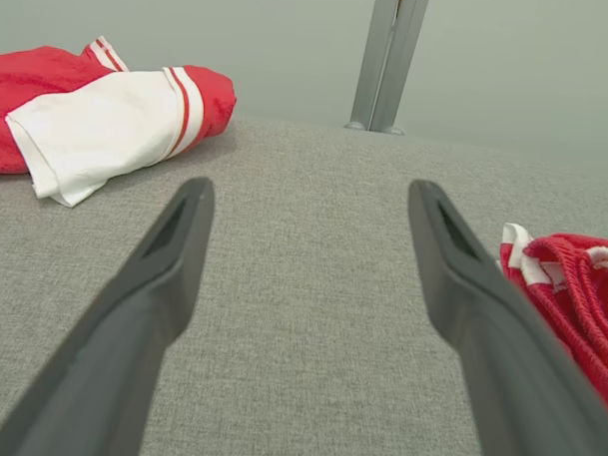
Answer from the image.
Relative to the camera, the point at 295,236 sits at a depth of 12 in.
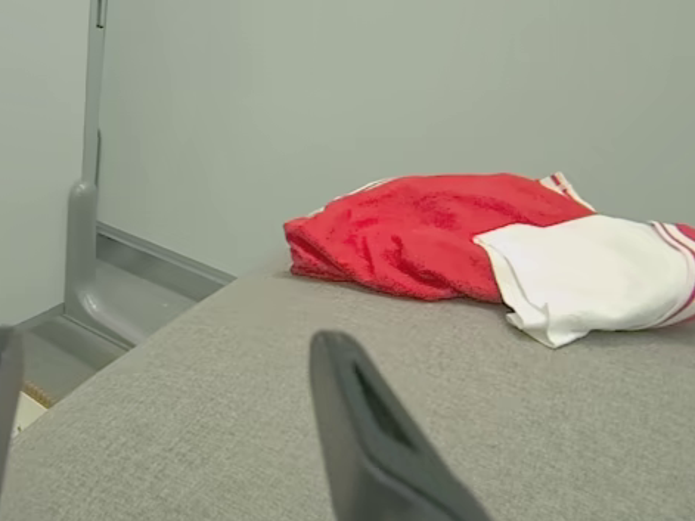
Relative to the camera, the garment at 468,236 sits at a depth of 20 in.
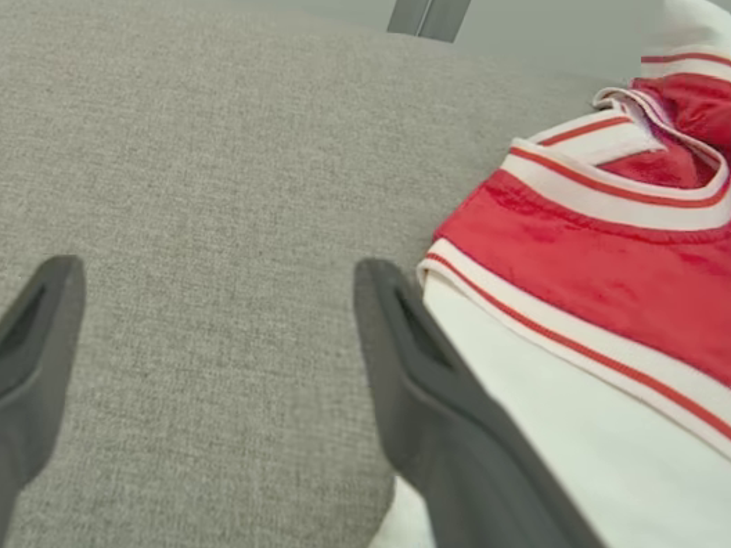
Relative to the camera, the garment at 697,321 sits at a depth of 10 in.
